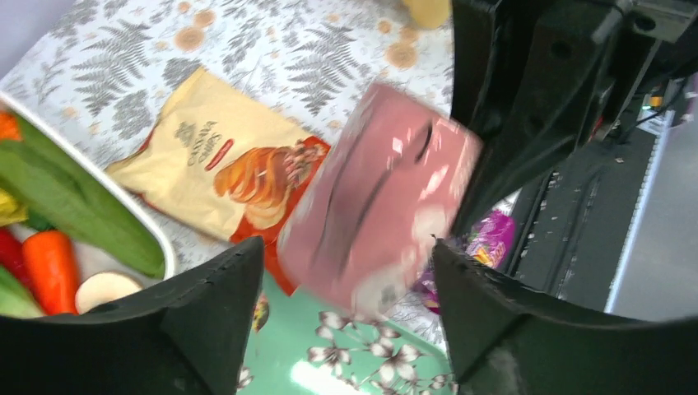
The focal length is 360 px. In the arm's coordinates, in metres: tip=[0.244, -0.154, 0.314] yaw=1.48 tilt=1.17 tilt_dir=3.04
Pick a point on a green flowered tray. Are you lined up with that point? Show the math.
Green flowered tray: pixel (321, 353)
Spot straight below the gripper: (344, 255)
Gap right in the image ≈ -0.020 m
Gap up in the image ≈ -0.075 m
Image right, in the arm's axes = (cos(yaw), sin(yaw)) = (cos(1.48), sin(1.48)) = (0.091, 0.996)
Image up, in the arm's axes = (-sin(yaw), cos(yaw)) = (-0.996, 0.091)
Move = gap right * image right + gap up * image up = -0.020 * (0.091, 0.996) + (-0.075) * (-0.996, 0.091) = (0.073, -0.027) m
New position = tip + move = (0.244, -0.154) + (0.073, -0.027) = (0.317, -0.181) m
Length of the move = sqrt(0.073^2 + (-0.027)^2) = 0.078 m
Lined up (within 0.02 m)? 0.078 >= 0.02, so no
